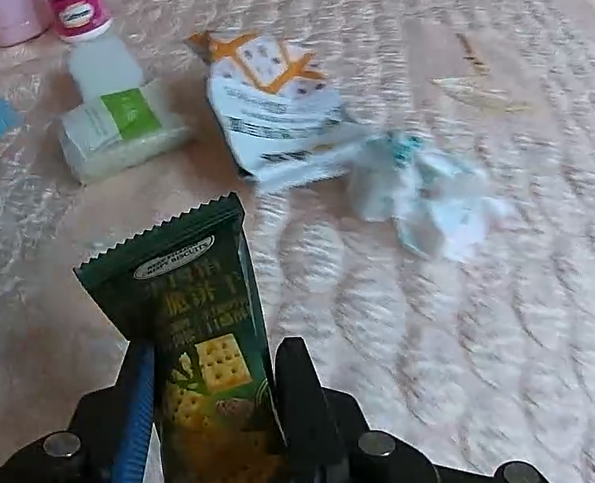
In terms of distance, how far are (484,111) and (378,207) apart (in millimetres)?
129

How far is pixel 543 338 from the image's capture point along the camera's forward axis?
0.189 m

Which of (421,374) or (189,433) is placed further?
(421,374)

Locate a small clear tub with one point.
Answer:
(106, 65)

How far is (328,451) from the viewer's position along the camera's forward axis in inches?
3.03

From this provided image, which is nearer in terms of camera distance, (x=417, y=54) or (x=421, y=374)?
(x=421, y=374)

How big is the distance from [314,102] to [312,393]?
20.3cm

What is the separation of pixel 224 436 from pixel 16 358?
0.133m

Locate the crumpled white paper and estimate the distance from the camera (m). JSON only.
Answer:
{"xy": [424, 200], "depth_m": 0.207}

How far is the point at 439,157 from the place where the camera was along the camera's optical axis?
0.687 ft

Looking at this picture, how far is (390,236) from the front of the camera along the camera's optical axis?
0.224m

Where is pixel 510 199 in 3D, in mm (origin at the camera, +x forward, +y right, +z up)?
(238, 113, 21)

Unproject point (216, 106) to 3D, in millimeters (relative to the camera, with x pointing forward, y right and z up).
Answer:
(224, -38, 65)

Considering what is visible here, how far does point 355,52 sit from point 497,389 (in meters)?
0.248

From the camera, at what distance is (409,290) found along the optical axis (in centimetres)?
20.6

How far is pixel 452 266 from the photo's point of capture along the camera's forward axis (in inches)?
8.40

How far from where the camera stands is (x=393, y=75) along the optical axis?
311mm

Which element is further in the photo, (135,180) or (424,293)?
(135,180)

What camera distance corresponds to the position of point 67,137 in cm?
24.2
